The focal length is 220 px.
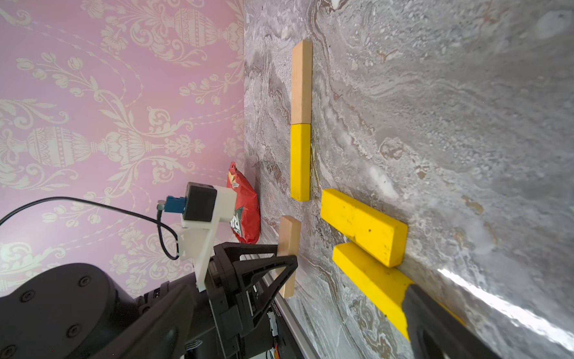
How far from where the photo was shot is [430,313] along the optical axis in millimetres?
76

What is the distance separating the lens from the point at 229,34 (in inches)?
22.68

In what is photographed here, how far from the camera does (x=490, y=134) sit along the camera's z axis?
4.28 inches

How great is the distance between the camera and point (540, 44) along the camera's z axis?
9.1 centimetres

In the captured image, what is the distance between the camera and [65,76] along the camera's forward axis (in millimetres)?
469

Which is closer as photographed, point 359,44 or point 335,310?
point 359,44

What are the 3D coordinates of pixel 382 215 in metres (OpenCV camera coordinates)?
(0.076, 0.026, 0.169)

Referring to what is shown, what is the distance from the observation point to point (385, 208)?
174 millimetres

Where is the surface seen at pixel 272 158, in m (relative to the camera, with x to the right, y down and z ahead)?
(-0.026, -0.036, 0.400)

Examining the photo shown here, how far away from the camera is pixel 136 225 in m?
0.58

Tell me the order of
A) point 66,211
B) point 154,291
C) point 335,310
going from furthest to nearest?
point 66,211
point 335,310
point 154,291

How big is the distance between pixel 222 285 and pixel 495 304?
0.20 metres

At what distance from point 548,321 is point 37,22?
2.561 ft

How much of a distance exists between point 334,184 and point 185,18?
1.846ft

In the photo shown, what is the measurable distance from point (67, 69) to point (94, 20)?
0.368 feet

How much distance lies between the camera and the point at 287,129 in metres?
0.34

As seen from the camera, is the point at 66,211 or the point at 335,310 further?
the point at 66,211

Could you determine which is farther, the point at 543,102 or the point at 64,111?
the point at 64,111

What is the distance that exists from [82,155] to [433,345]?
67.7cm

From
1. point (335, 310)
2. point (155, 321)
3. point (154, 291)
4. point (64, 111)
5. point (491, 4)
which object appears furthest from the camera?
point (64, 111)

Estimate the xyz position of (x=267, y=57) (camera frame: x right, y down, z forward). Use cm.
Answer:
(-3.3, -20.6, 39.0)

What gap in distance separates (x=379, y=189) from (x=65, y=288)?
230mm

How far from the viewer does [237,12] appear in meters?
0.57
